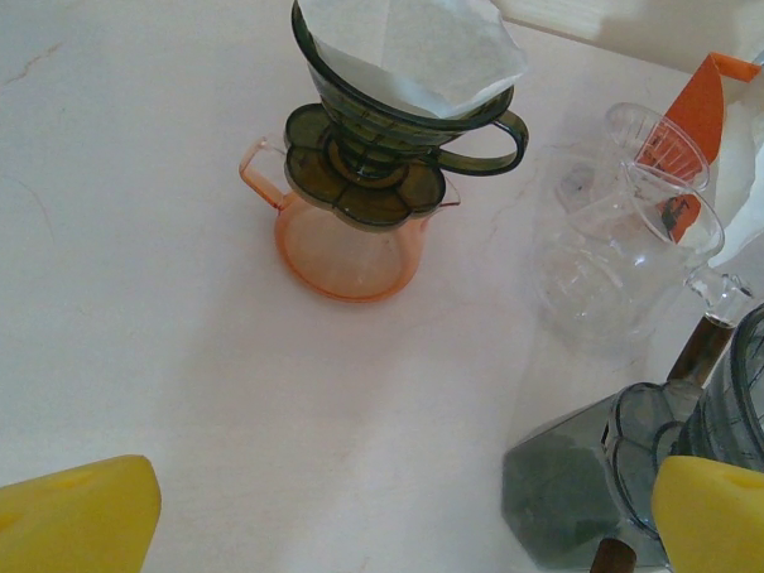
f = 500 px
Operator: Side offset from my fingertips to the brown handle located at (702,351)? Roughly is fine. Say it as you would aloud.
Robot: Right by twenty centimetres
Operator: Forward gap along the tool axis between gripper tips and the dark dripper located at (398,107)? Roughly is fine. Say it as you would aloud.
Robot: Fifteen centimetres
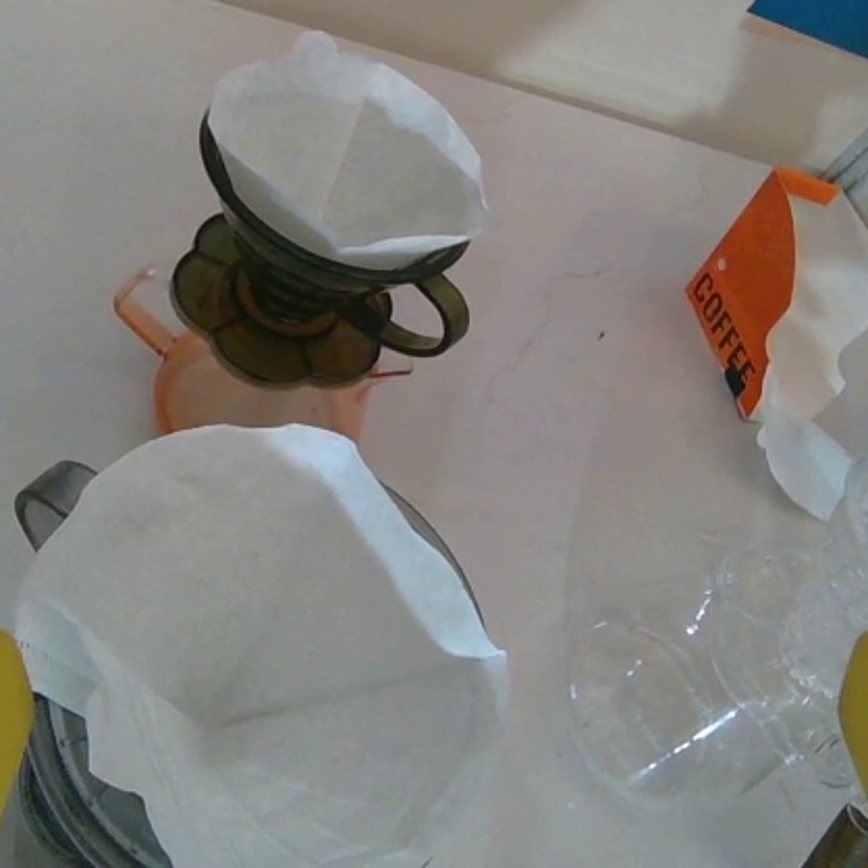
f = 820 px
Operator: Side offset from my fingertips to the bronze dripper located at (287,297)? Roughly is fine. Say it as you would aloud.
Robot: Left by five centimetres
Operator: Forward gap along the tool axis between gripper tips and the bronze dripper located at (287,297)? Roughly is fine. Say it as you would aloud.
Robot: Twenty-two centimetres
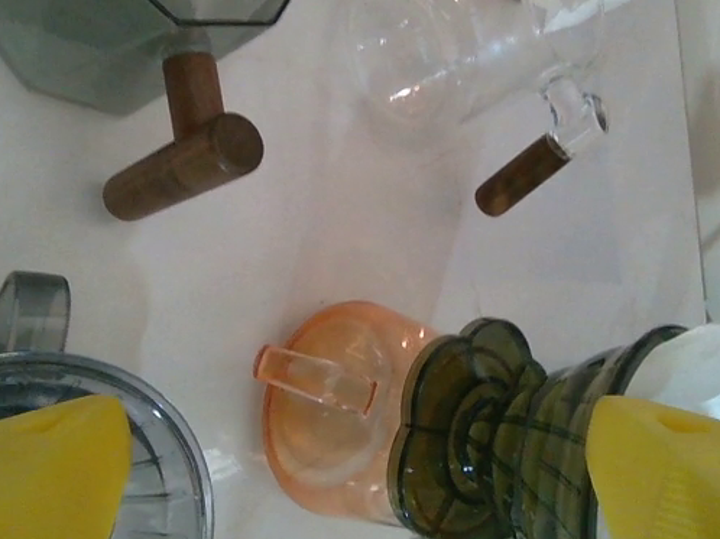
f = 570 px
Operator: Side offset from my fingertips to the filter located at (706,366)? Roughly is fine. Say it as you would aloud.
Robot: Right by ten centimetres
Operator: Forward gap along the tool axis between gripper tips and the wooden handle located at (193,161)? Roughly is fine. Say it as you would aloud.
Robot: Nine centimetres
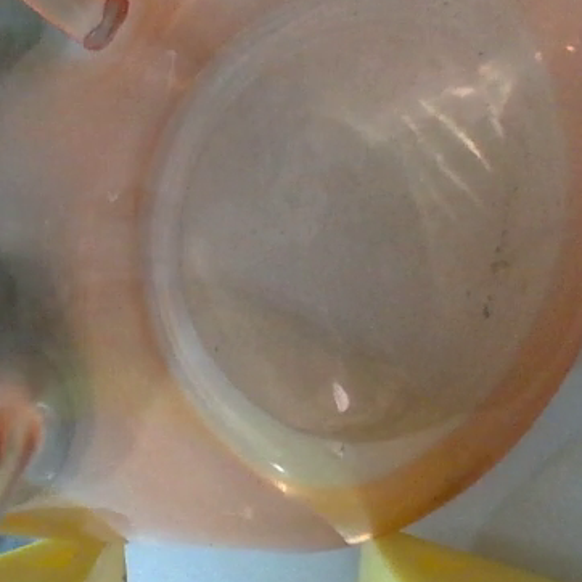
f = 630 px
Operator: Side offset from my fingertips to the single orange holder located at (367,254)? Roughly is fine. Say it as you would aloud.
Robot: Right by two centimetres
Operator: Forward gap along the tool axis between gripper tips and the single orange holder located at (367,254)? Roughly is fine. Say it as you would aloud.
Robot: Three centimetres
